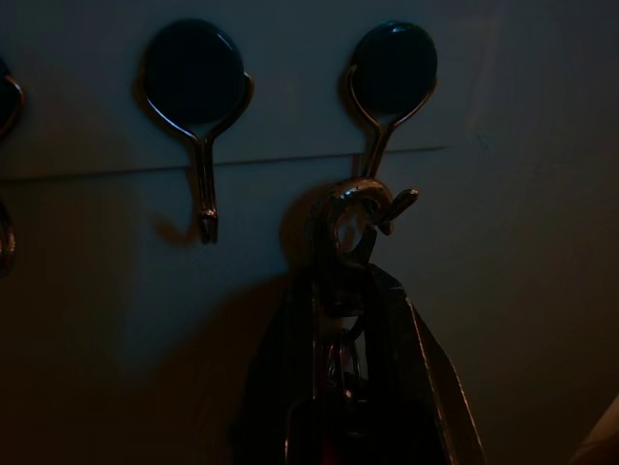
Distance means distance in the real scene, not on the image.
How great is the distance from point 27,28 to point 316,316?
75mm

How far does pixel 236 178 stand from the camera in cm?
9.5

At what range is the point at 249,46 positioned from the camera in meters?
0.08

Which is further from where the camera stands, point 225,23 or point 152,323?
point 152,323

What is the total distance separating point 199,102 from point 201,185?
0.061ft

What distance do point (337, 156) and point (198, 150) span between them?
0.04 metres

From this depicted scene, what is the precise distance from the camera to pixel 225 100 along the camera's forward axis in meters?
0.08

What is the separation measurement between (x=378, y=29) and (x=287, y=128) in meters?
0.03

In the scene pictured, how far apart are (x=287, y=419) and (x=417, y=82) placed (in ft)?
0.26

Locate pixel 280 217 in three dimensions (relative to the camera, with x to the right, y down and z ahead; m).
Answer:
(-0.008, -0.003, 0.104)

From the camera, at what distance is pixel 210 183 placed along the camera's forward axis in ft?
0.29

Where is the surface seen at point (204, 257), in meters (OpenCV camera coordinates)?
(-0.028, 0.007, 0.102)

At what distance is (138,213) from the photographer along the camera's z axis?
91mm

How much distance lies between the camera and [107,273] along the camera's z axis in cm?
9.6

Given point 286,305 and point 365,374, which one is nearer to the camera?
point 286,305

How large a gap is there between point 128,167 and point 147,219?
0.045ft

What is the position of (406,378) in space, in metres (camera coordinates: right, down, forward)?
(0.017, 0.027, 0.071)

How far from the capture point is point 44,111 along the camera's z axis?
7.5cm

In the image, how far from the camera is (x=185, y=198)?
0.09 meters

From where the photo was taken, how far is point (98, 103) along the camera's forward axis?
3.05 inches
